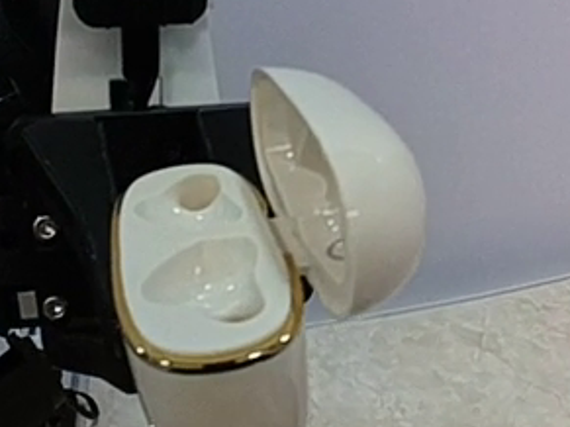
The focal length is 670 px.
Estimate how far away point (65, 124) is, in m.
0.16
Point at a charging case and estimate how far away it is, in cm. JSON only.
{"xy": [210, 267], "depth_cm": 8.3}
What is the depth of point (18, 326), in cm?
18.5
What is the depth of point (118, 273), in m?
0.09
